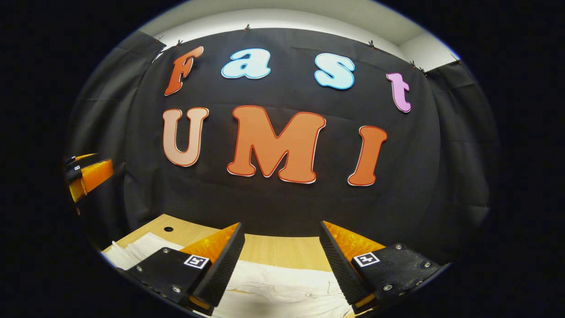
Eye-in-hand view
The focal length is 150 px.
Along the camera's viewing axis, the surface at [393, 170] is 0.603 meters out.
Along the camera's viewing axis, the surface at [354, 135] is 0.567 meters out.
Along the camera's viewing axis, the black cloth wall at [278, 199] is 0.602 meters out.
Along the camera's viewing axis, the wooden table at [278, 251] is 0.511 meters out.
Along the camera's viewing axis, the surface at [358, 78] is 0.526 meters out.
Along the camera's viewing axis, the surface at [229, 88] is 0.527 meters out.
